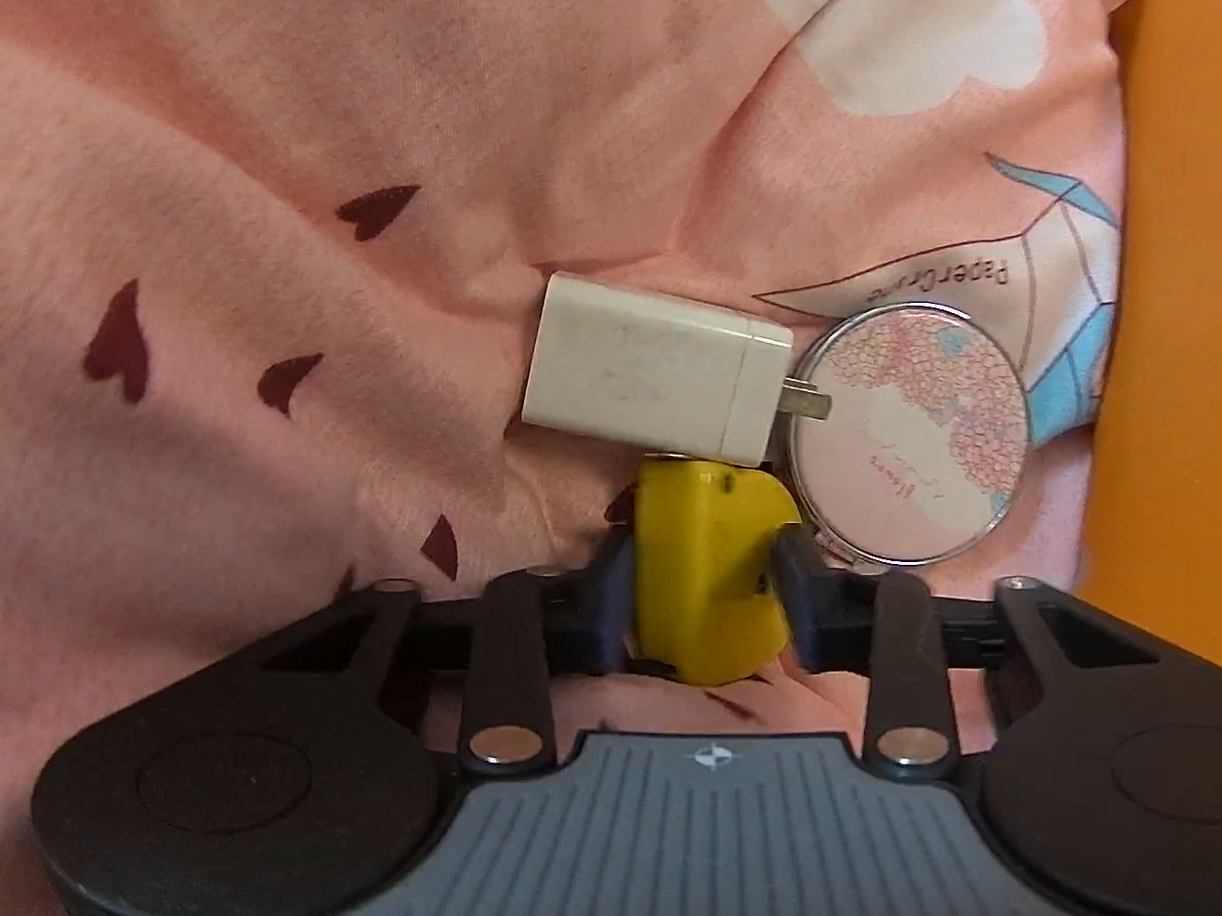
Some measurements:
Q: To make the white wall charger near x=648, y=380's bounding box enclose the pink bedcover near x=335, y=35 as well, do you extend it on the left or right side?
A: left
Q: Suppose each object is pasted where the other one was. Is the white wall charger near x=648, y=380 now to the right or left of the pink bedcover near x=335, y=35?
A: left
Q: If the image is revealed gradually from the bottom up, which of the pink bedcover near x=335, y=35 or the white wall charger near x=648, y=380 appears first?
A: the white wall charger
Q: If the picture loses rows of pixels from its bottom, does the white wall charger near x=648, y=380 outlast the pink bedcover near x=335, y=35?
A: no
